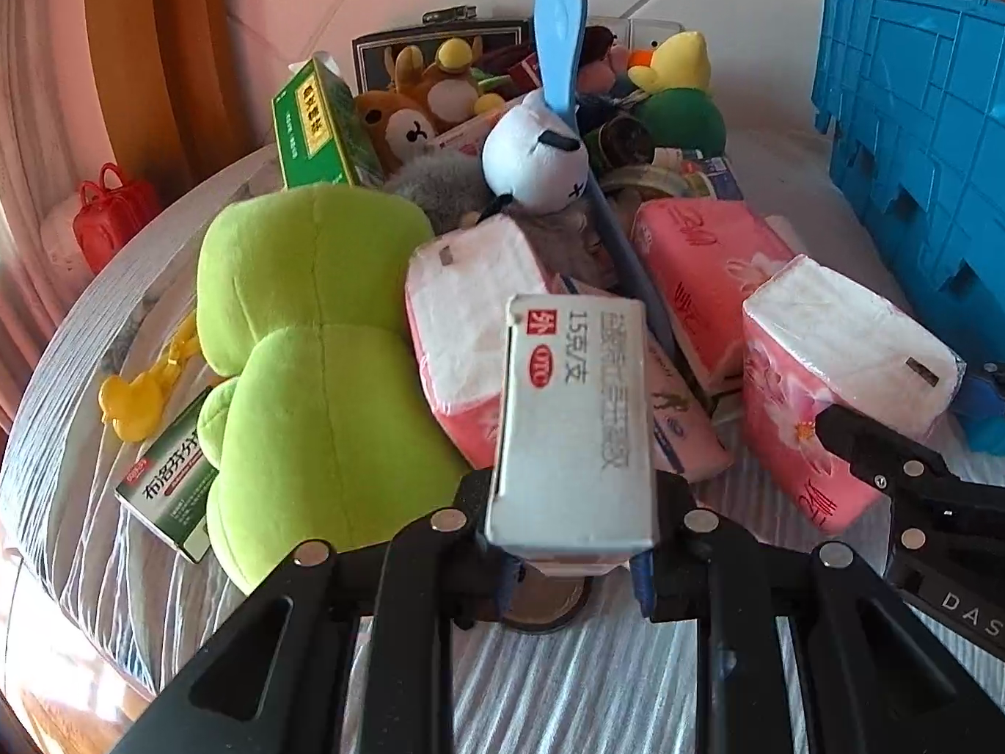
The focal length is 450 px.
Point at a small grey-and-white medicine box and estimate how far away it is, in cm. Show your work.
Pixel: (571, 411)
Endpoints: (500, 425), (653, 442)
Size in pixels = √((653 - 500)² + (442 - 425)²) = 154 px
Physical size ≈ 2.9 cm
Distance from the camera = focal length · physical size / size in pixels = 450 · 2.9 / 154 = 8.5 cm
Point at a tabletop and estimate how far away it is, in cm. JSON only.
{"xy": [571, 689], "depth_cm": 15.5}
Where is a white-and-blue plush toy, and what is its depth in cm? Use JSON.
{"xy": [535, 154], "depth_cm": 23.6}
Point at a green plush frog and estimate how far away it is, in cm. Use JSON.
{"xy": [307, 338], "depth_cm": 14.8}
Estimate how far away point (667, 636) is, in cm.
17.3
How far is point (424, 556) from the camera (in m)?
0.067
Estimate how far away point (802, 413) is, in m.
0.161
